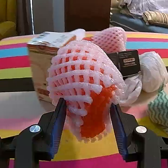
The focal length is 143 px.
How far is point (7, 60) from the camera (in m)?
0.341
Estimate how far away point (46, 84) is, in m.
0.195
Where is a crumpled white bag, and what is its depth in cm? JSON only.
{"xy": [153, 74], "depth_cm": 21.4}
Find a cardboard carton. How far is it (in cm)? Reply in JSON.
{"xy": [41, 58], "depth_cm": 17.3}
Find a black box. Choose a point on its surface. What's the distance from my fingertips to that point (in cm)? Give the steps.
Where the fingertips would meet: pixel (88, 104), depth: about 13.1 cm
Black box: pixel (128, 60), depth: about 21.6 cm
Ahead = object depth - fingertip depth = 21.6 - 13.1 = 8.5 cm
Right of the fingertips: about 6.2 cm
Down from the fingertips: about -4.5 cm
Distance = sqrt(ahead^2 + right^2 + down^2) = sqrt(8.5^2 + 6.2^2 + (-4.5)^2) = 11.4 cm
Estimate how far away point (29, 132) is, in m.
0.071
